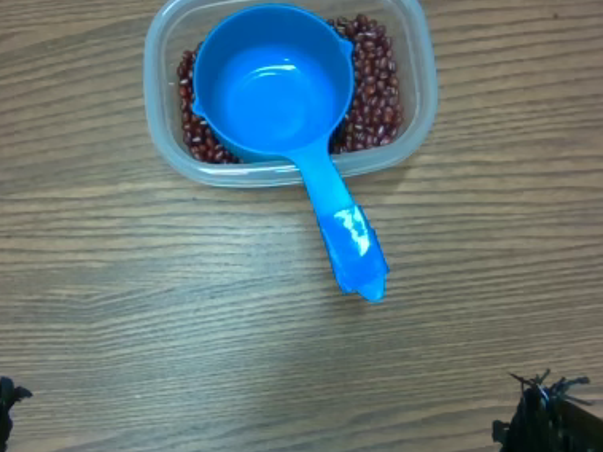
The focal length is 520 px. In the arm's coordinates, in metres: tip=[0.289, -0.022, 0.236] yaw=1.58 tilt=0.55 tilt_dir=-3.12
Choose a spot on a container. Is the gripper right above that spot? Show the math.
Container: at (408, 38)
Where the gripper would land: (268, 320)
Gap right in the image ≈ 0.079 m
Gap up in the image ≈ 0.164 m
Image right, in the arm's axes = (cos(yaw), sin(yaw)) = (cos(1.58), sin(1.58)) = (-0.009, 1.000)
Image up, in the arm's axes = (-sin(yaw), cos(yaw)) = (-1.000, -0.009)
Move = gap right · image right + gap up · image up = 0.079 · (-0.009, 1.000) + 0.164 · (-1.000, -0.009) = (-0.165, 0.078) m
Goal = tip + move = (0.289, -0.022) + (-0.165, 0.078) = (0.124, 0.056) m
Length of the move = √((-0.165)² + 0.078²) = 0.183 m
Lined up (within 0.02 m)? 0.183 ≥ 0.02, so no
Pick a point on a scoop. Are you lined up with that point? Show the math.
Scoop: at (272, 85)
Where the gripper would land: (268, 320)
Gap right in the image ≈ 0.001 m
Gap up in the image ≈ 0.149 m
Image right, in the arm's axes = (cos(yaw), sin(yaw)) = (cos(1.58), sin(1.58)) = (-0.009, 1.000)
Image up, in the arm's axes = (-sin(yaw), cos(yaw)) = (-1.000, -0.009)
Move = gap right · image right + gap up · image up = 0.001 · (-0.009, 1.000) + 0.149 · (-1.000, -0.009) = (-0.149, 0.000) m
Goal = tip + move = (0.289, -0.022) + (-0.149, 0.000) = (0.140, -0.022) m
Length of the move = √((-0.149)² + 0.000²) = 0.149 m
Lined up (within 0.02 m)? 0.149 ≥ 0.02, so no
